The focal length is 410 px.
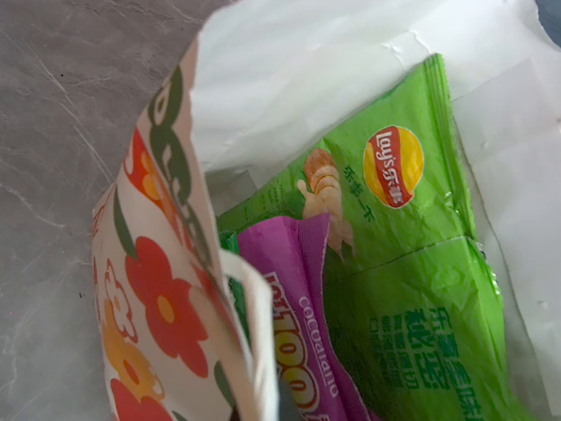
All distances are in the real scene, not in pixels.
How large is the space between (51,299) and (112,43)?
0.224m

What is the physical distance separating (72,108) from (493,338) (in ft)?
1.152

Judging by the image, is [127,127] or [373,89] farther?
[127,127]

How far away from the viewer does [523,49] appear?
17.4 cm

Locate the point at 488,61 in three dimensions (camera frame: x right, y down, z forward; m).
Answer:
(0.091, -0.062, 0.180)

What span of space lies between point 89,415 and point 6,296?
0.333 feet

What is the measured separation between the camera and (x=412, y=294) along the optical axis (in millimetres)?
192

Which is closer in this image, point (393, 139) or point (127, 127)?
point (393, 139)

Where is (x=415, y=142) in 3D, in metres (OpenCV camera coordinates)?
(0.058, -0.028, 0.180)

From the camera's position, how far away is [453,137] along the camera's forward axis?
174 millimetres

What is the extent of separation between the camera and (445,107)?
0.572 feet

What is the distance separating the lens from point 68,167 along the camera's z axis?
0.341 m

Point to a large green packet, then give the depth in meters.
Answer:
(411,254), 0.189 meters

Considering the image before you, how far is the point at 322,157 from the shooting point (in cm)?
20.8

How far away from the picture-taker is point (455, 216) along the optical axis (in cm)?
17.9

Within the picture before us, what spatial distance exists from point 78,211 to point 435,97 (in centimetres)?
28.5

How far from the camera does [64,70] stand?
14.28 inches

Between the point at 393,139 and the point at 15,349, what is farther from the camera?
the point at 15,349
